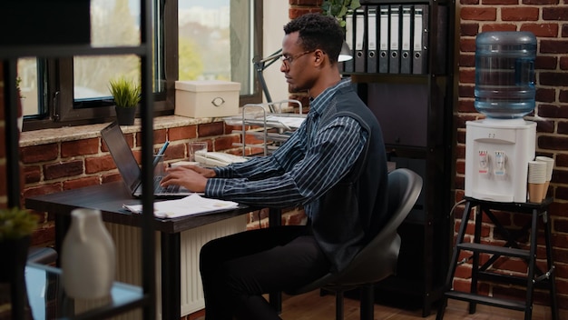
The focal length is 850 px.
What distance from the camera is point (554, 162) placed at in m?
4.01

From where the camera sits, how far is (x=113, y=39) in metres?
3.55

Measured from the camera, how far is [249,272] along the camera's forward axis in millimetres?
2713

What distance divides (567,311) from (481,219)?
60cm

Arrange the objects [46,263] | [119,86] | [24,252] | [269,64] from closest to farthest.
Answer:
1. [24,252]
2. [46,263]
3. [119,86]
4. [269,64]

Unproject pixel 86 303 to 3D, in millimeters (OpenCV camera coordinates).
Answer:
(-429, 310, 1837)

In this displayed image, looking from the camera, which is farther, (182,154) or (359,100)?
(182,154)

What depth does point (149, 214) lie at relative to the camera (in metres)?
1.72

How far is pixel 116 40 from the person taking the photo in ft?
11.6

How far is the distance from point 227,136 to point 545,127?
1.51m

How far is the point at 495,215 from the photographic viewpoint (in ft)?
13.8

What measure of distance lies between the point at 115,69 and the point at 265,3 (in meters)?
1.14

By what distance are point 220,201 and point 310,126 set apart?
0.43 meters

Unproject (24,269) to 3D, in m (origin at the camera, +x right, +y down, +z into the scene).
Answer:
(-0.48, 0.20, 1.58)

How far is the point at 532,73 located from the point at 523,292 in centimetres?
108

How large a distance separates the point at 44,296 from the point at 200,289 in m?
1.14

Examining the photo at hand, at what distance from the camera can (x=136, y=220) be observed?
8.69 feet

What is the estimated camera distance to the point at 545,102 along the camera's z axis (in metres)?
4.00

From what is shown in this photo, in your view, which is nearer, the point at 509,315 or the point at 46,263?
the point at 46,263

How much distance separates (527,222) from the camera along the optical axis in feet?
13.5

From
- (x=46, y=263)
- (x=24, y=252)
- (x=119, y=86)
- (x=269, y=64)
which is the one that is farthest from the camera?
(x=269, y=64)

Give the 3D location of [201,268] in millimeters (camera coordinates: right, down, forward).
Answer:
(-280, 370, 2889)
